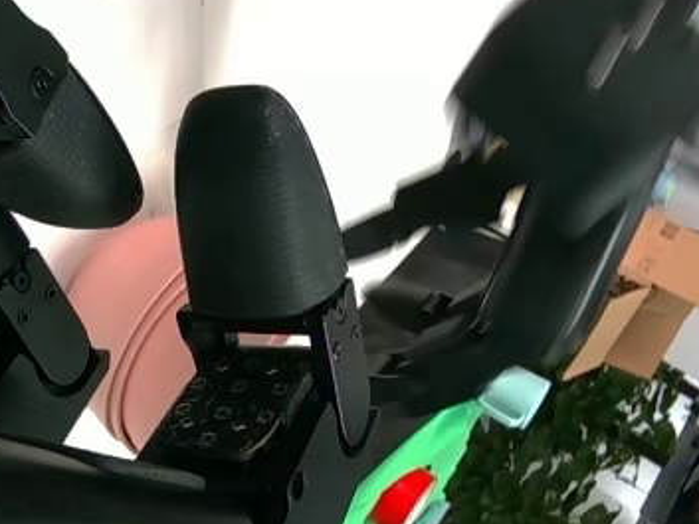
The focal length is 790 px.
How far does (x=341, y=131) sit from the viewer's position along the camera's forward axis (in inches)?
21.86

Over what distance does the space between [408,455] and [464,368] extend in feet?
2.34

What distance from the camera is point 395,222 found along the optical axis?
1.065 ft

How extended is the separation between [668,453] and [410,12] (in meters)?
3.96

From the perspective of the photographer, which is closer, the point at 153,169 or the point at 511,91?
the point at 511,91

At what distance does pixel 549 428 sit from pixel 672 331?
195.0 cm

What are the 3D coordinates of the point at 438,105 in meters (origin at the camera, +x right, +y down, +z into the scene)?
(0.075, -0.133, 0.693)

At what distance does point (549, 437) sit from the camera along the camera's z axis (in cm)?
395.3

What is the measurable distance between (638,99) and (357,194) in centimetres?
44.3

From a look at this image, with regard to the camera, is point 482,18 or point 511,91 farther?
point 482,18

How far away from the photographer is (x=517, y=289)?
0.29 meters

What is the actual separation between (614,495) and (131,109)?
4.96 metres

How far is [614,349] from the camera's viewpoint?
7.145 ft

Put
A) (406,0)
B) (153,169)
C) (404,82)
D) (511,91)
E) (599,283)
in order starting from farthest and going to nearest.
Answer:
(404,82) > (406,0) > (153,169) > (599,283) > (511,91)

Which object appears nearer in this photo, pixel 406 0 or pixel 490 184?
pixel 490 184

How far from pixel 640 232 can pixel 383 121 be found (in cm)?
157.6

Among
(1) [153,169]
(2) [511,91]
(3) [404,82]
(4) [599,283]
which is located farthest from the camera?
(3) [404,82]

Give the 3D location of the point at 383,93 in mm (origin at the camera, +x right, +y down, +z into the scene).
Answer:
(23, -121, 581)

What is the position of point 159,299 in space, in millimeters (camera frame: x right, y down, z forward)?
(-81, 16, 329)

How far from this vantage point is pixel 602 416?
155.55 inches

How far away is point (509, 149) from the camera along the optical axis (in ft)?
0.71

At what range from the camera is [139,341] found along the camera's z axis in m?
0.33

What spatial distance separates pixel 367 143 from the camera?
60.6 cm
